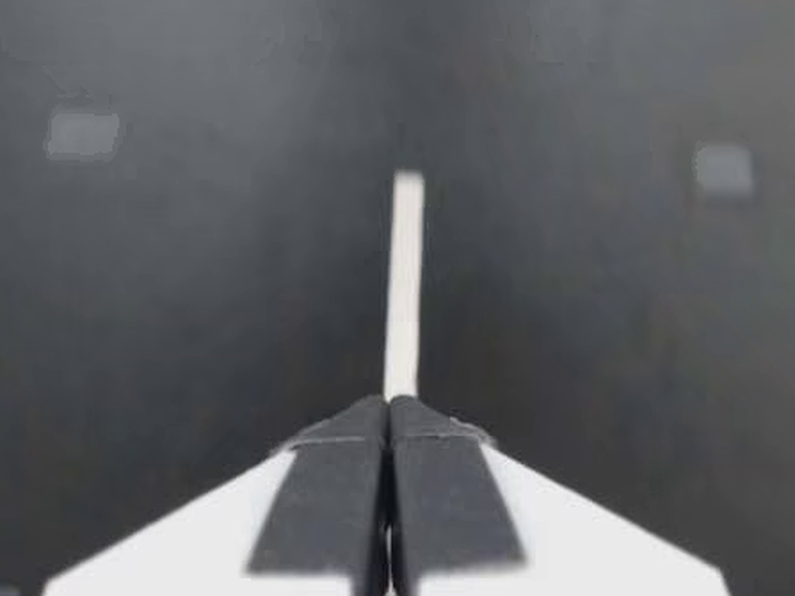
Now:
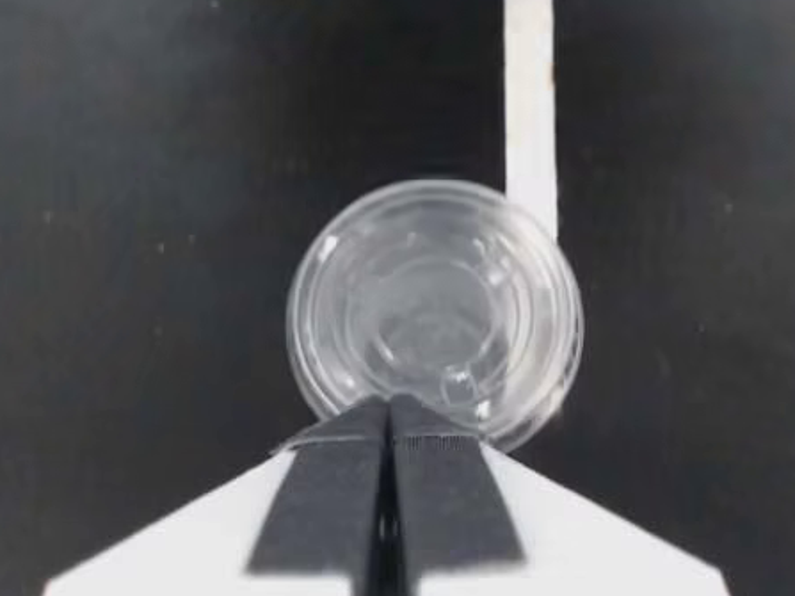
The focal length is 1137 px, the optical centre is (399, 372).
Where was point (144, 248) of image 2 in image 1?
[139, 476]
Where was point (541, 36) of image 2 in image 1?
[409, 356]
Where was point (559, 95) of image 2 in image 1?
[418, 394]
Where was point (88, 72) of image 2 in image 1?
[110, 360]
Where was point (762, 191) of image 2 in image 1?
[544, 461]
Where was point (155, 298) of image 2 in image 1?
[144, 509]
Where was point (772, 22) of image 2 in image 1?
[554, 356]
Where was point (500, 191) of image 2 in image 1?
hidden
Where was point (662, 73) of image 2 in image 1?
[484, 384]
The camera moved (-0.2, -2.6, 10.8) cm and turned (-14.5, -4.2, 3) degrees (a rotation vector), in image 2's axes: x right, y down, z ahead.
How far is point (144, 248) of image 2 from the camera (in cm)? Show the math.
In image 1: (139, 476)
Lens distortion: small
With the camera's turn undone = (139, 476) rotated by (14.5, 4.2, -3) degrees = (222, 198)
Parallax in x = 222 - 144 = 78 px
Pixels from centre = 222 - 399 = -177 px
Depth = (focal length * move right - pixels from centre * move ahead) / parallax = (1137 * (-0.2) - (-177) * 10.8) / 78 = (-227.4 - (-1911.6)) / 78 = 1684.2 / 78 = 21.6 cm
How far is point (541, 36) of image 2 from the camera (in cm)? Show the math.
In image 1: (409, 356)
Lens distortion: small
With the camera's turn undone = (409, 356) rotated by (14.5, 4.2, -3) degrees = (486, 57)
Parallax in x = 486 - 541 = -55 px
Pixels from centre = 486 - 399 = 87 px
Depth = (focal length * move right - pixels from centre * move ahead) / parallax = (1137 * (-0.2) - 87 * 10.8) / (-55) = (-227.4 - 939.6) / (-55) = -1167 / (-55) = 21.2 cm
